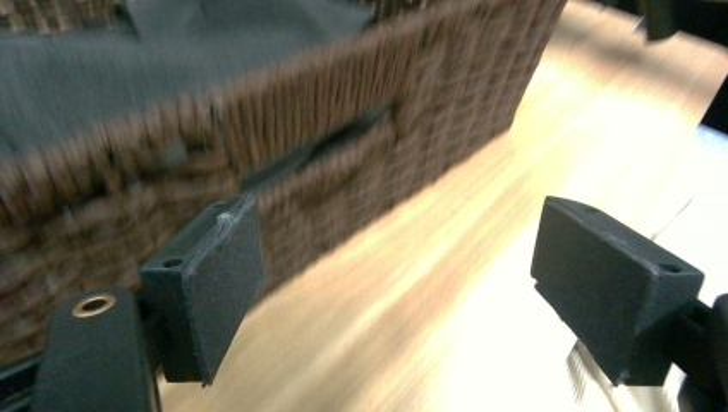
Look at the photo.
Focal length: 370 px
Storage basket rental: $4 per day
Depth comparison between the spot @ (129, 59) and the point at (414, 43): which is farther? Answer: spot @ (129, 59)
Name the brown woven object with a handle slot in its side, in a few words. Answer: A wicker basket
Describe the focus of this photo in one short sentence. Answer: The photo is rather blurry overall.
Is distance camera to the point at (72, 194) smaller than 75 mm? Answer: no
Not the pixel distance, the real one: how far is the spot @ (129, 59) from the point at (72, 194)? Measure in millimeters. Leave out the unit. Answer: 156
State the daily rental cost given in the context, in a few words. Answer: $4 per day
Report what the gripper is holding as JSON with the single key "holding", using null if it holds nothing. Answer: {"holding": null}
